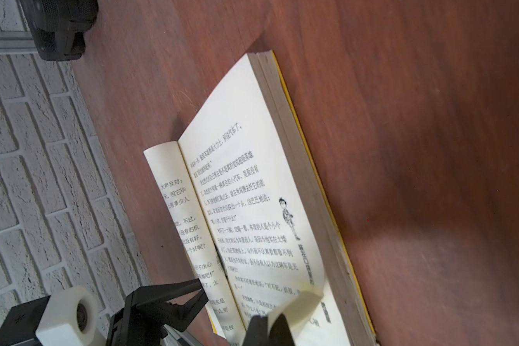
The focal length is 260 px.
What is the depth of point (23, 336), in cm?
17.2
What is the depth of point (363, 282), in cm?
12.8
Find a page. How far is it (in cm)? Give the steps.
Position in the image: (164, 157)
Edges: (187, 254), (213, 243)
Size in pixels = √((213 − 187)² + (254 − 243)²) = 28 px
Actual size ≈ 2.6 cm
Depth = focal length × actual size ÷ size in pixels = 260 × 2.6 ÷ 28 = 24.1 cm
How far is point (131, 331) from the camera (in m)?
0.239
